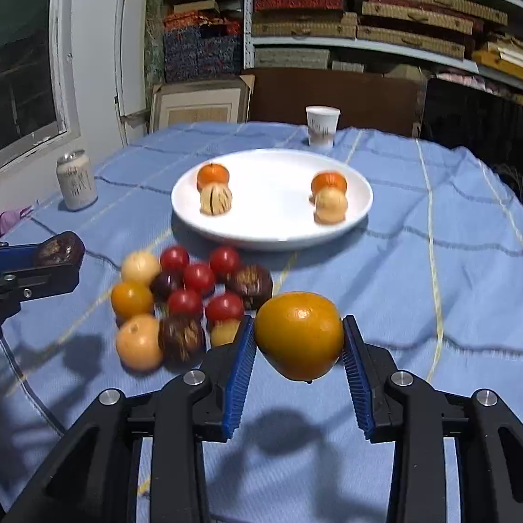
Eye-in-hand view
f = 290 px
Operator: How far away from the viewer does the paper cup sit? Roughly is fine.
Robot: 55 cm
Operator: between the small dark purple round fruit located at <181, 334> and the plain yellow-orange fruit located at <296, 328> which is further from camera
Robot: the small dark purple round fruit
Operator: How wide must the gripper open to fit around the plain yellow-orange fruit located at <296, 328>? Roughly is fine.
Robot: 3 cm
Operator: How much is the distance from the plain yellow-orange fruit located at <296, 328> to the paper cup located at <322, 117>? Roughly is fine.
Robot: 54 cm
